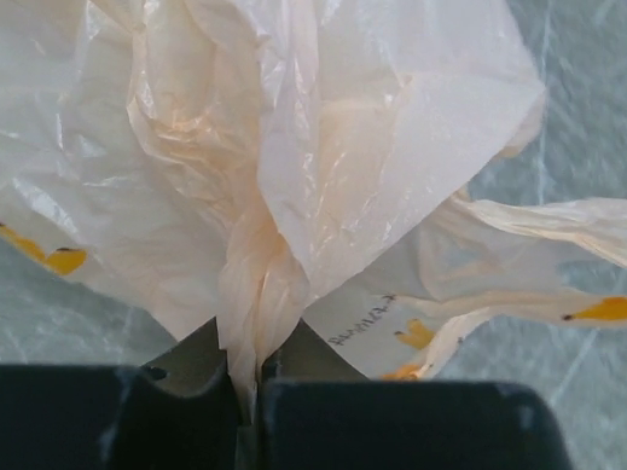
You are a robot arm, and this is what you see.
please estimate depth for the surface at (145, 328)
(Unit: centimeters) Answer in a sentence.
The range from the camera to the surface at (145, 328) is 30.5cm.
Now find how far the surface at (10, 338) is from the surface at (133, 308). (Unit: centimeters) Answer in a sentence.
The vector from the surface at (133, 308) to the surface at (10, 338) has a length of 7.3cm.
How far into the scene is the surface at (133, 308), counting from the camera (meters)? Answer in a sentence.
The surface at (133, 308) lies at roughly 0.303m from the camera.
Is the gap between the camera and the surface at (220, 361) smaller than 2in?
No
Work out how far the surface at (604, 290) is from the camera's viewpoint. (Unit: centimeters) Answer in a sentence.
The surface at (604, 290) has a depth from the camera of 48.0cm.
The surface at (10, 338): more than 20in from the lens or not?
No
